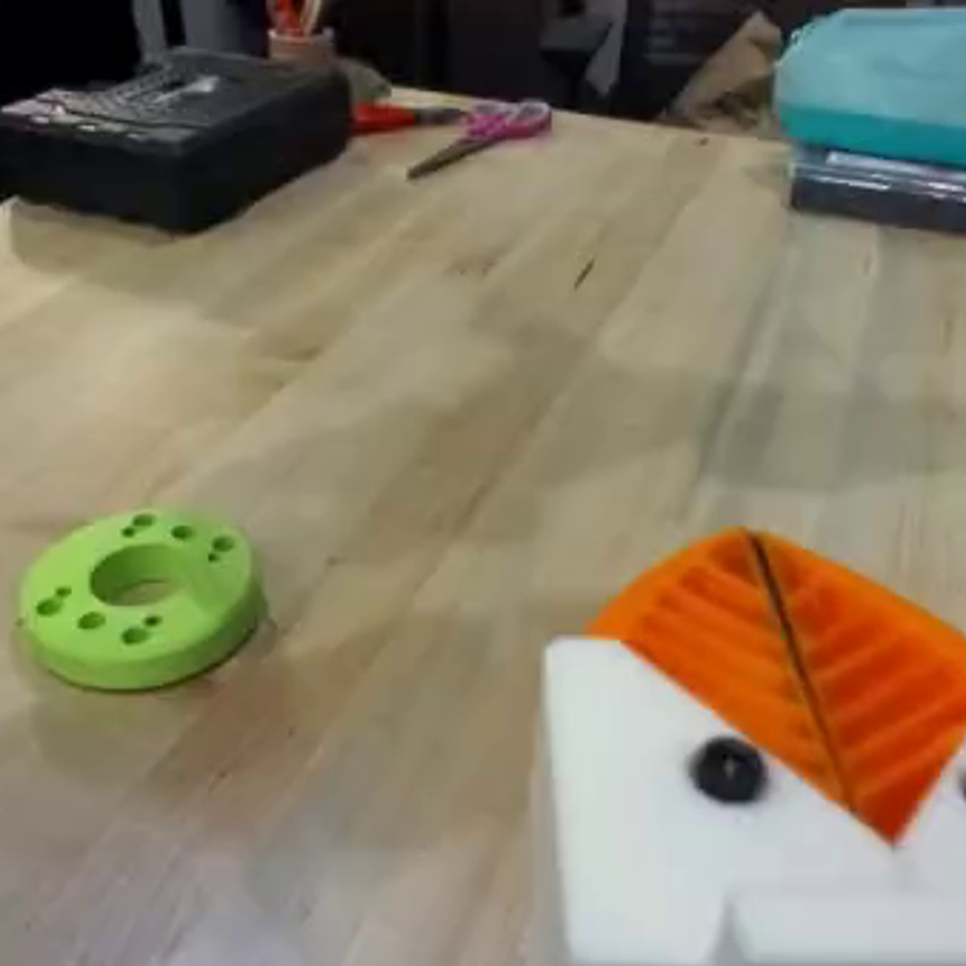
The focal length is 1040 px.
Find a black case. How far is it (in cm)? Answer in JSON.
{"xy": [158, 152], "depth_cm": 68.6}
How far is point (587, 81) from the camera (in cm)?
167.0
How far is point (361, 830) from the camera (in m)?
0.336
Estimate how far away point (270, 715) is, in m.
0.373
